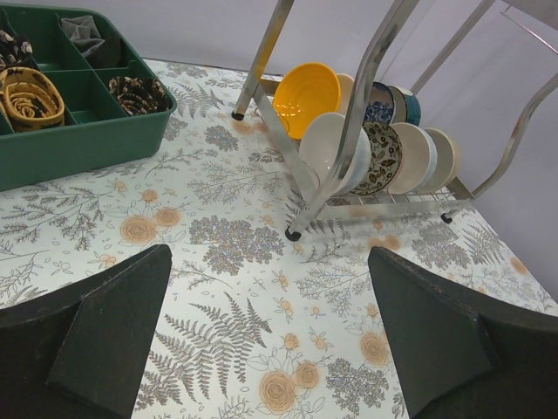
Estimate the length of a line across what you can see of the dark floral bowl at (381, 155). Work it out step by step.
Physical size ≈ 10.5 cm
Edges: (371, 194), (387, 124)
Size in pixels = √((387 - 371)² + (194 - 124)²) = 72 px
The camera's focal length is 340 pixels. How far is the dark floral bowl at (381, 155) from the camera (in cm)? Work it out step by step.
Distance = focal length × physical size / size in pixels = 340 × 10.5 / 72 = 49.6 cm
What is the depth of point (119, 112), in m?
0.421
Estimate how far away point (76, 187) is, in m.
0.403
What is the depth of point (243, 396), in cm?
33.6
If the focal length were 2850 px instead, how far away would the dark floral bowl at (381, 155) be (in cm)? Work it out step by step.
Distance = focal length × physical size / size in pixels = 2850 × 10.5 / 72 = 415.6 cm
